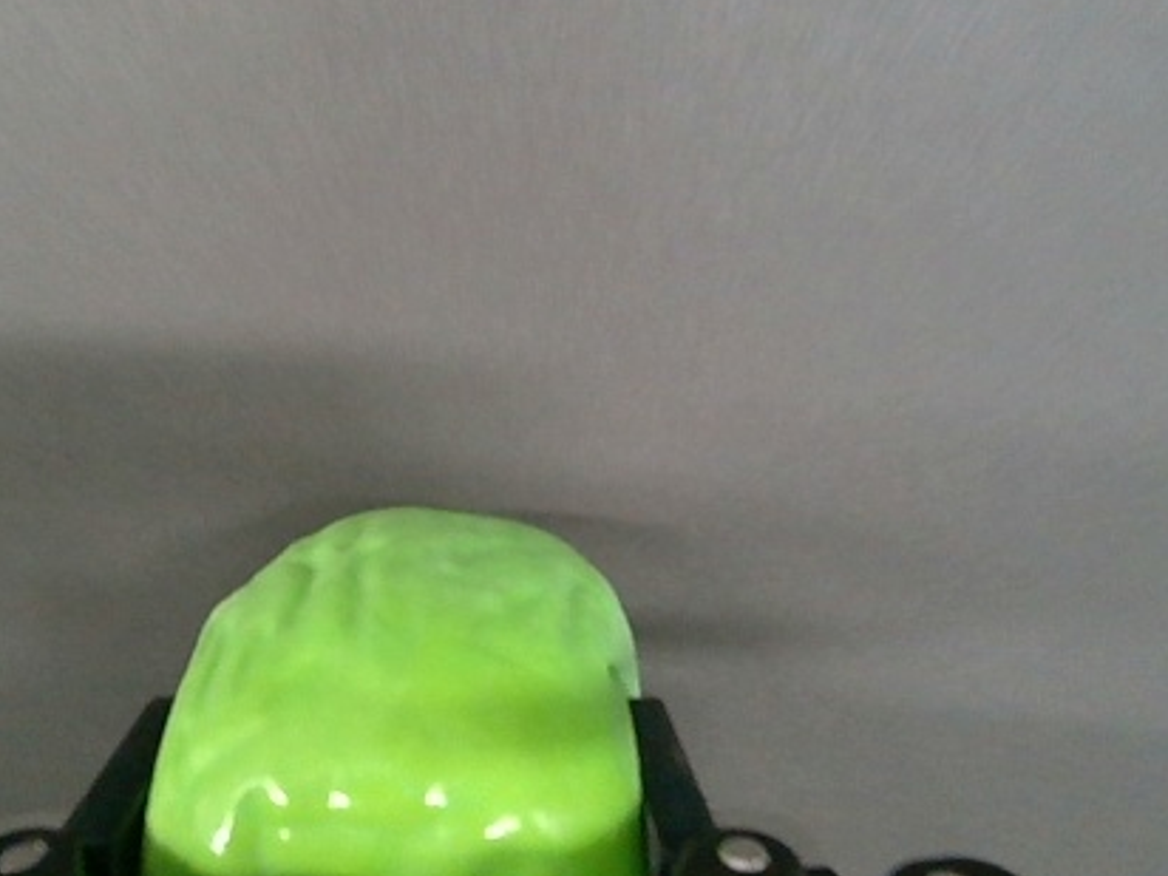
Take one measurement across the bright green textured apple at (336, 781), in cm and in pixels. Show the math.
Real span ≈ 5.6 cm
Edge pixels: (151, 781), (642, 781)
Span in pixels = 642 − 151 = 491 px
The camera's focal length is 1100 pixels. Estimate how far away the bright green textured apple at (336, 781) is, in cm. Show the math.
Depth = focal length × real span ÷ span in pixels = 1100 × 5.6 ÷ 491 = 12.5 cm
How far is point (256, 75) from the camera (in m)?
0.176
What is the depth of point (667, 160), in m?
0.178
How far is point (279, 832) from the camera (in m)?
0.113
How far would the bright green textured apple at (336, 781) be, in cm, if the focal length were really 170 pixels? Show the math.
Depth = focal length × real span ÷ span in pixels = 170 × 5.6 ÷ 491 = 1.9 cm
